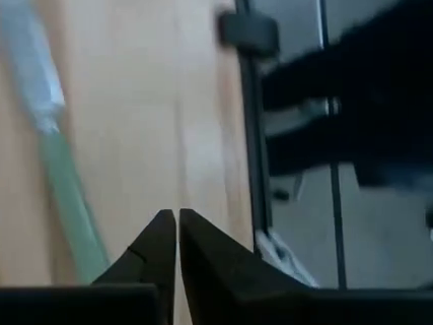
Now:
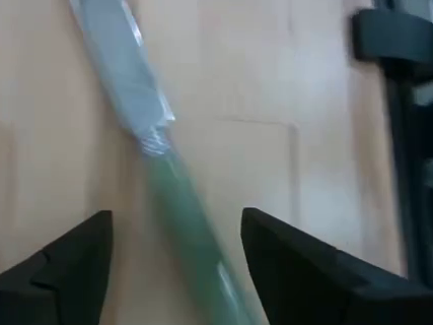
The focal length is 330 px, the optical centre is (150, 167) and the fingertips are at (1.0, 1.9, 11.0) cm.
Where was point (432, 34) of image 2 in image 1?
[271, 25]
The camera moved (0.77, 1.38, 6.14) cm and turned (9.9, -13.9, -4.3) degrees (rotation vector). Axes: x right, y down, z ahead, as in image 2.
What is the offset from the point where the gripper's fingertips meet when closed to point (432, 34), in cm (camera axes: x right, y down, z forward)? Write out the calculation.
Match in image 1: (271, 25)
Lens distortion: small
Corrected for the turn = (271, 25) rotated by (-9.9, 13.9, 4.3) degrees = (372, 88)
Disparity in x = 372 - 432 = -60 px
Pixels from centre = 372 - 150 = 222 px
Depth = (focal length * move right - pixels from centre * move ahead) / disparity = (330 * 0.77 - 222 * 6.14) / (-60) = (254.1 - 1363.08) / (-60) = -1108.98 / (-60) = 18.5 cm
Right of the camera ~ 16.1 cm
Down from the camera ~ -7.6 cm
From the fingertips = (right, down, depth) - fingertips = (16.1, -7.6, 18.5) - (1.0, 1.9, 11.0) = (15.1, -9.5, 7.5) cm
Between the fingers? no
